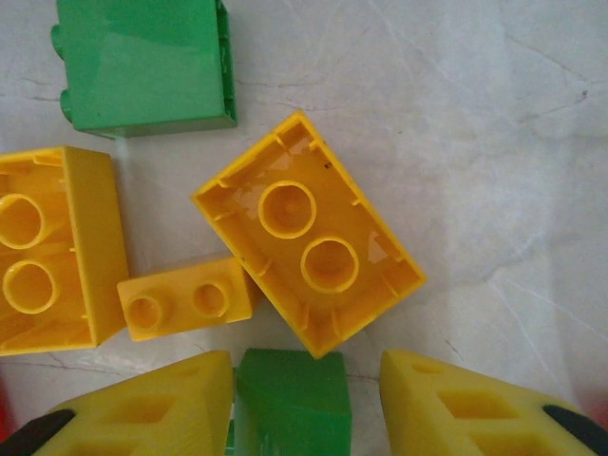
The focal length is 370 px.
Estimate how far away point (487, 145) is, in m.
0.10
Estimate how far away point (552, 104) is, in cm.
10.0
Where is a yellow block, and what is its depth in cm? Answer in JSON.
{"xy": [62, 246], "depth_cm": 9.1}
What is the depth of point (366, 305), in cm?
8.5
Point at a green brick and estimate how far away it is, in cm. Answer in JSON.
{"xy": [148, 62], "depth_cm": 8.8}
